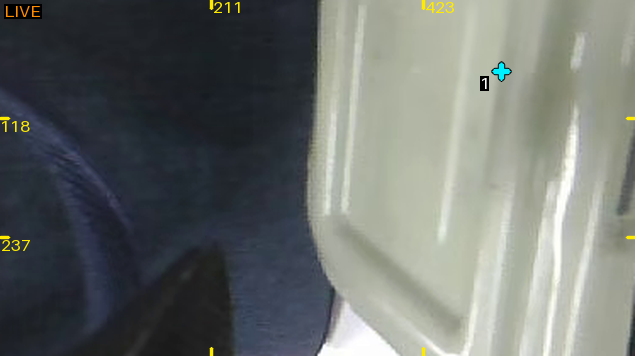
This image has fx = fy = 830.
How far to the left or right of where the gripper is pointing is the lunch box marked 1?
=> 1.4 cm right to line up with the lunch box marked 1.
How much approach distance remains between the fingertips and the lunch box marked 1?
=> The lunch box marked 1: 4.3 cm.
